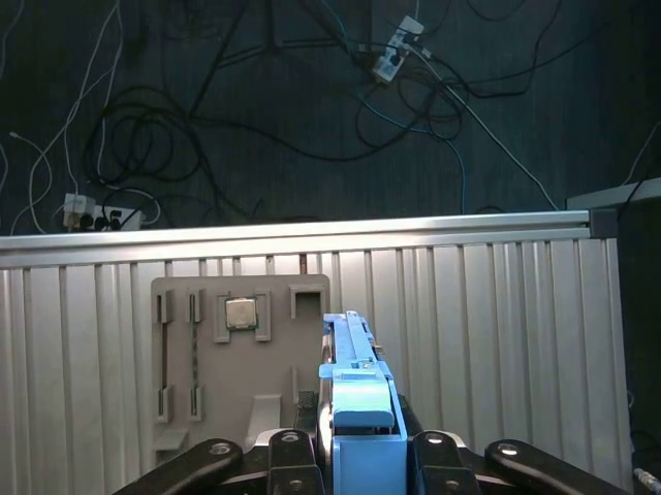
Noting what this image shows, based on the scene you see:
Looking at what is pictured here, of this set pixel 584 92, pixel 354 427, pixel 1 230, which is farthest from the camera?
pixel 584 92

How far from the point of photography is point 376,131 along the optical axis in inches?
53.96

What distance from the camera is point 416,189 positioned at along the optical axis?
1382 mm

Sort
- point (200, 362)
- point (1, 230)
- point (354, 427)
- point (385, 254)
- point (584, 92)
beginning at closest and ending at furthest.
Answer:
point (354, 427)
point (200, 362)
point (385, 254)
point (1, 230)
point (584, 92)

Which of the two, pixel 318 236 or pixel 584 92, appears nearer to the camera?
pixel 318 236

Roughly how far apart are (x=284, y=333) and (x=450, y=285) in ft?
0.70

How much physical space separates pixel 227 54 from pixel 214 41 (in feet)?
0.19

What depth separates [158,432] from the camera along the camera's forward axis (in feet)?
1.51

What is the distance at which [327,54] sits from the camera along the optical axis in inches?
53.13

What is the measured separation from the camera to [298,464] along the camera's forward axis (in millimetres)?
96

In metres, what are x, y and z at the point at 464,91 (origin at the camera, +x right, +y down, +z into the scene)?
(0.461, -0.558, 1.402)

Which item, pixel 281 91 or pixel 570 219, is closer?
pixel 570 219

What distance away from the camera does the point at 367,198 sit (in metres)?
1.36

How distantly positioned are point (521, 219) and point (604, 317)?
0.564 feet

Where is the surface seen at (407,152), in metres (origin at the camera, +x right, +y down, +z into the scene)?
(0.260, -0.340, 1.381)

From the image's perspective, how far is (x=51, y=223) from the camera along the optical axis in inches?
49.71

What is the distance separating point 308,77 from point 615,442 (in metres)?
1.25

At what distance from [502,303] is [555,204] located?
1.10 metres

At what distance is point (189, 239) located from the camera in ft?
1.59

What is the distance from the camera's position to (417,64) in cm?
138.7

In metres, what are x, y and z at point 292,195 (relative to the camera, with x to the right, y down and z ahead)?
(-0.123, -0.187, 1.337)

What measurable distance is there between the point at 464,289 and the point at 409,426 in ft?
1.38

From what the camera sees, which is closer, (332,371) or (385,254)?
(332,371)
